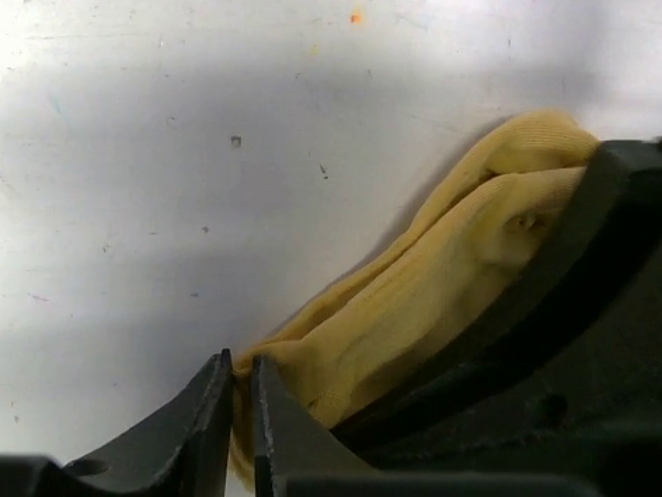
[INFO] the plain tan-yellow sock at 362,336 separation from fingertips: 3.6 cm.
